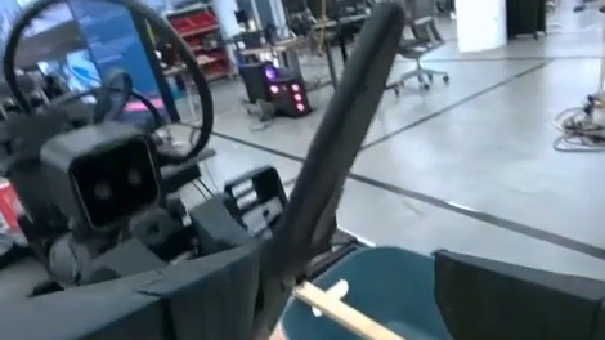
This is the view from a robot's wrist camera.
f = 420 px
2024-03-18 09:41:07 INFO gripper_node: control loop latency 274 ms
### Camera-to-dark slim bar at pixel column 337, row 129 range (m)?
0.11 m

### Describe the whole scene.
Black mechanical parts fill the foreground, including a boxy device with a dark front, a long dark bar and a looping cable, next to a teal container with a pale stick by it. Behind them is an open indoor workspace with a shiny grey floor marked by dark lines. Desks, an office chair, a computer case with glowing pink lights and some red shelving or drawers can be seen in the background.

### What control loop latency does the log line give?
The log line gives a control loop latency of 274 ms.

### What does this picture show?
It shows a close view of black robot or gripper parts and a teal container, with a large workspace with a grey floor behind them.

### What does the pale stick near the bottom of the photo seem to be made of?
It seems to be made of wood.

